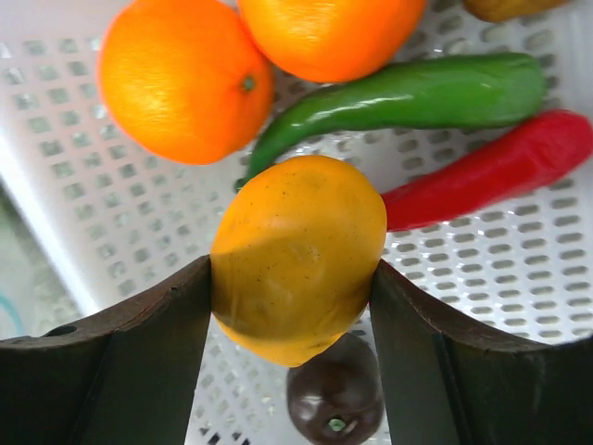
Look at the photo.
- farther target (the spot at (x=535, y=188), the spot at (x=425, y=409)): spot at (x=535, y=188)
- the spot at (x=268, y=64) to the spot at (x=425, y=409) straight line (millimeters): 144
- the spot at (x=464, y=296) vs the spot at (x=495, y=168) nearer: spot at (x=495, y=168)
- direct distance the spot at (x=495, y=168)–the spot at (x=132, y=75) (millimeters): 156
- the spot at (x=268, y=64) depth (from camera) (millimeters): 161
- sensor-to-spot at (x=132, y=75) distance (millimeters): 148
